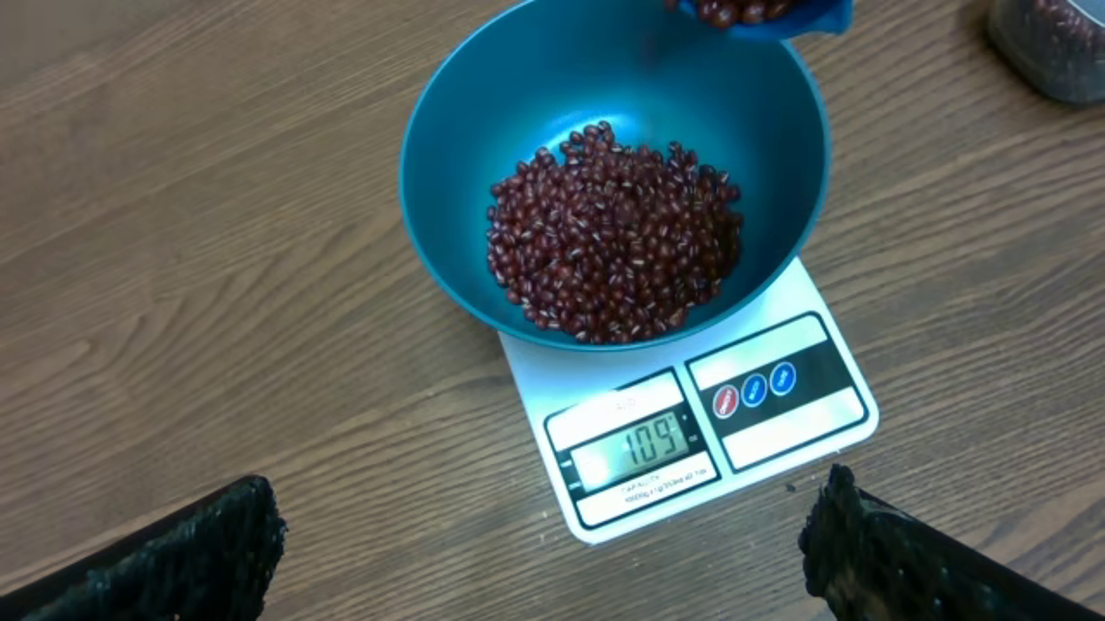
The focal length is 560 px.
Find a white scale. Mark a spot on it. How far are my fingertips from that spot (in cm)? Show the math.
Where the fingertips would meet: at (548, 510), depth ≈ 9.5 cm
White scale: at (674, 421), depth ≈ 26.4 cm
Ahead = object depth − fingertip depth = 26.4 − 9.5 = 16.9 cm
Right of the fingertips ≈ 5.7 cm
Down from the fingertips ≈ 1.8 cm
Distance = √(ahead² + right² + down²) = √(16.9² + 5.7² + 1.8²) = 17.9 cm
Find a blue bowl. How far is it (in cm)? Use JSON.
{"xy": [570, 62], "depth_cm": 27.5}
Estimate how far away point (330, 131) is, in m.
0.374
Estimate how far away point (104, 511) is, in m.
0.311
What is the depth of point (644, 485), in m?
0.259
